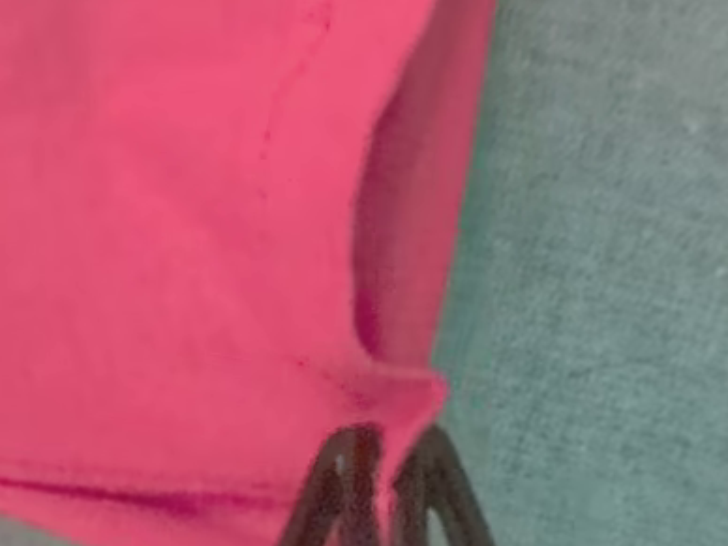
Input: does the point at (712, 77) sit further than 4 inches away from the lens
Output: yes
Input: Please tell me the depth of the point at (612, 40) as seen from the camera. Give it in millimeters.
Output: about 141 millimeters
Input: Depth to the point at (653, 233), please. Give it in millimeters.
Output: about 144 millimeters
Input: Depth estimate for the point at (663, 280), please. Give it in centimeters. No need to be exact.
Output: about 14 centimeters
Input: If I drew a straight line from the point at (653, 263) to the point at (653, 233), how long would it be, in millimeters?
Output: about 5 millimeters
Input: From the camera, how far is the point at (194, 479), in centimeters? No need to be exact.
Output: about 14 centimeters
